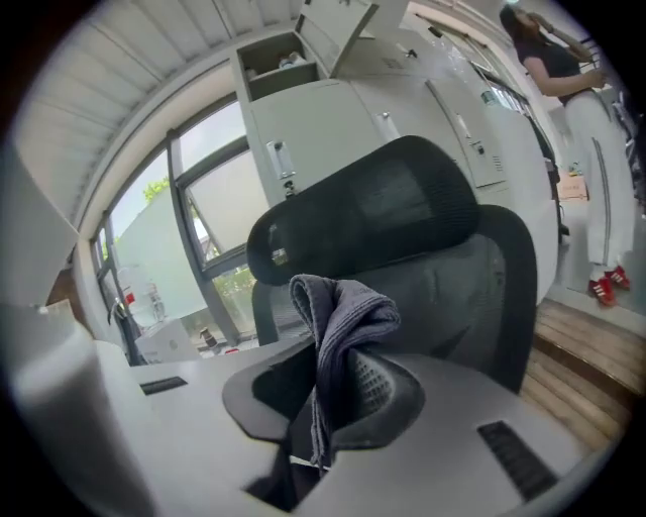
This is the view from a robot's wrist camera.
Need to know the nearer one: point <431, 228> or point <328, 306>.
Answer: Point <328, 306>.
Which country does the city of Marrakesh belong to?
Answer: Marrakesh is in Morocco.
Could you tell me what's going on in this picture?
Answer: A gripper holds a grey cloth in front of a black mesh office chair, with pale cabinets, windows and a standing person in the background.
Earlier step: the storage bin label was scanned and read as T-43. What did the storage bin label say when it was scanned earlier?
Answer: The storage bin label read T-43.
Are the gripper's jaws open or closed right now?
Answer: Closed on a cloth
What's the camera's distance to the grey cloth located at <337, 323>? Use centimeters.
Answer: Around 8.8 cm.
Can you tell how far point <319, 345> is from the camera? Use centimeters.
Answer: Around 9.1 cm.
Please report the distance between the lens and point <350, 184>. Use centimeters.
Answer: Around 22.0 cm.
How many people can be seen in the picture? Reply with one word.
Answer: One
